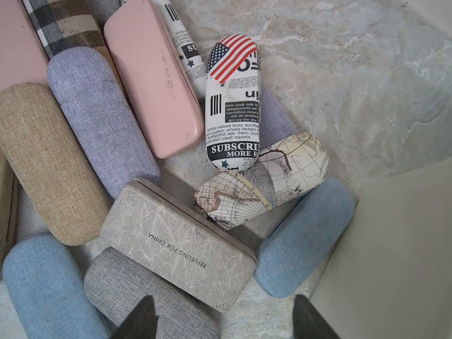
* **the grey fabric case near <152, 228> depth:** 234 mm
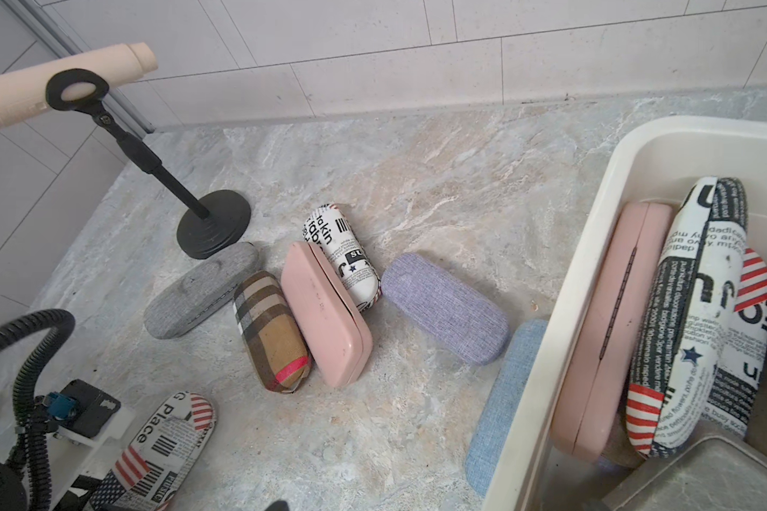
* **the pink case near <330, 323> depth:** 371 mm
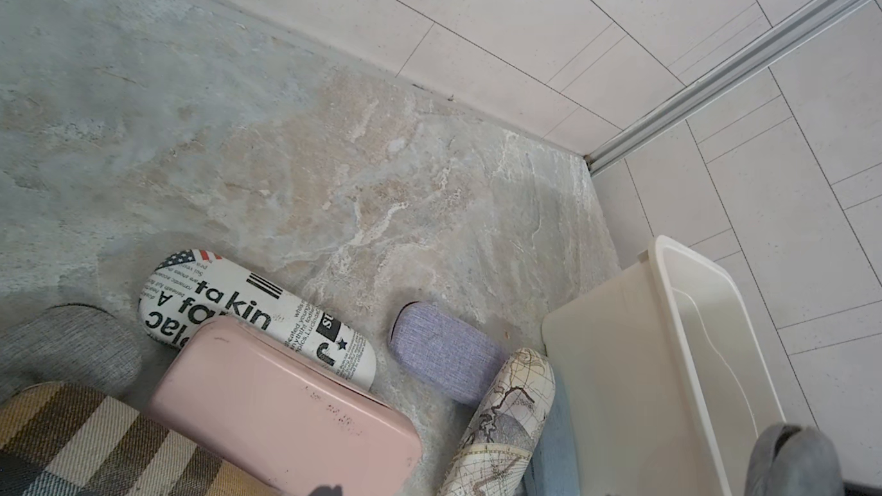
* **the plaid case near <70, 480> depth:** 184 mm
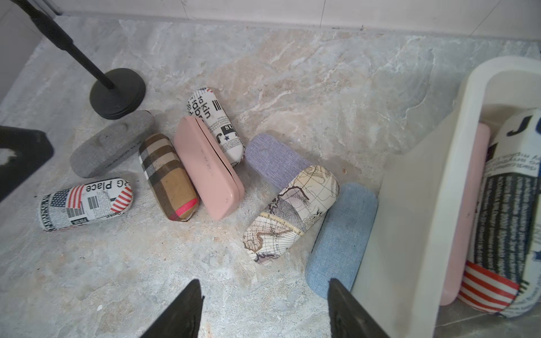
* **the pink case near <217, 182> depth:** 284 mm
